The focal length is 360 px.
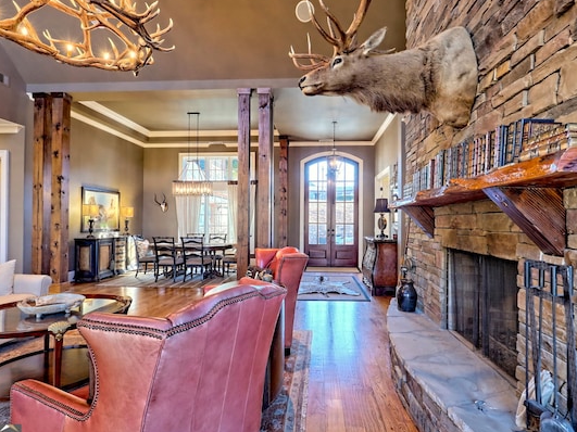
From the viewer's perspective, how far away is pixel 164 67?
548cm

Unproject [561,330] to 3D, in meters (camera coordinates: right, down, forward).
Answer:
(1.08, 0.45, 1.39)

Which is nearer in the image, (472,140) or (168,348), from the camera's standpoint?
(168,348)

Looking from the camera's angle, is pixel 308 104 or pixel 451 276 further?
pixel 308 104

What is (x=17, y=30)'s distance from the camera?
115 inches

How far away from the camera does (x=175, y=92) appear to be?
5769 millimetres

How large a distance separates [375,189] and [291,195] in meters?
2.19

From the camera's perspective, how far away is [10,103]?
227 inches

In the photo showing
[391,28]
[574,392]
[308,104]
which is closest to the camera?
[574,392]

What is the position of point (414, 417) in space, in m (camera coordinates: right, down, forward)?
(0.76, 1.21, 2.14)

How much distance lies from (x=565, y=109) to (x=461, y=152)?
722 mm

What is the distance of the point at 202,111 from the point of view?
7.34 meters

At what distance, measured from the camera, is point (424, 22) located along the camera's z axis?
3102 millimetres

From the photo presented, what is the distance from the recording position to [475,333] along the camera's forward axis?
2343 mm

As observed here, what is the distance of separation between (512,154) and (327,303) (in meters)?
4.07

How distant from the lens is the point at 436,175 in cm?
240

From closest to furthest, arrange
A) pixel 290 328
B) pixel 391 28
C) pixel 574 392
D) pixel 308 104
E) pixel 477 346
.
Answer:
pixel 574 392, pixel 477 346, pixel 290 328, pixel 391 28, pixel 308 104

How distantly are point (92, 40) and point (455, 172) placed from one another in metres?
5.43

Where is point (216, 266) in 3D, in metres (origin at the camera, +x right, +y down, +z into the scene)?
(-1.62, 1.15, 8.24)

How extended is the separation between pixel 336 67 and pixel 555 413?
7.06ft

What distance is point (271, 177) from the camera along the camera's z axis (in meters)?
5.62

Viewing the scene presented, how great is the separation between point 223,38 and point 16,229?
4.58m

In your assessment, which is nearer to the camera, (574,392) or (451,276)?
(574,392)
